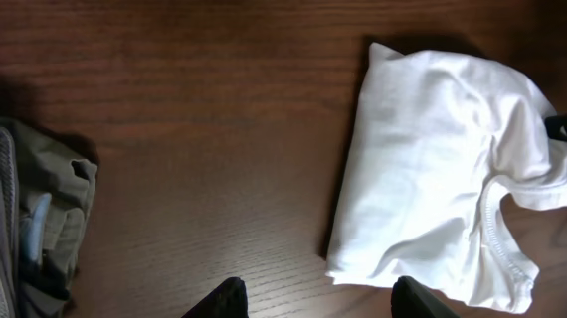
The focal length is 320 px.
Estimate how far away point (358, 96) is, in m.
0.301
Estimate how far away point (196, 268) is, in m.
0.273
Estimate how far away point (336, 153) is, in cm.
30.1
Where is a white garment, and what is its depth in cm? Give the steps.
Location: (454, 148)
Edges: (441, 290), (487, 60)
Apparent size = √((487 − 441)² + (290 − 60)²) = 235 px
Physical size ≈ 21.2 cm
Distance from the camera = focal length × physical size ÷ apparent size = 320 × 21.2 ÷ 235 = 28.9 cm
